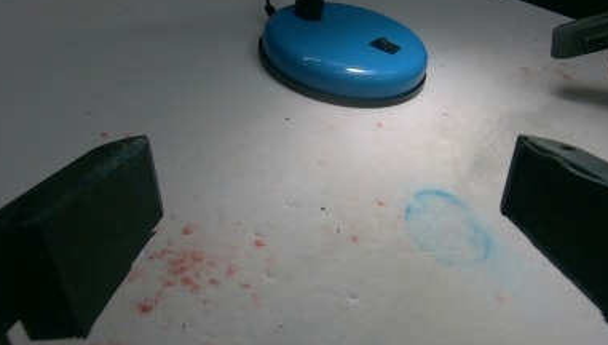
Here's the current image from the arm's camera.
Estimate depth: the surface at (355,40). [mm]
271 millimetres
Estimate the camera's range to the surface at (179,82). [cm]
24.3 centimetres
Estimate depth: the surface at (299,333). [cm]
13.4 centimetres
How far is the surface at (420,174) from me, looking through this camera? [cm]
20.8 centimetres
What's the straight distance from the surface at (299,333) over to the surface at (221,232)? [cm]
5.7 centimetres
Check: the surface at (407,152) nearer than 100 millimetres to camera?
no
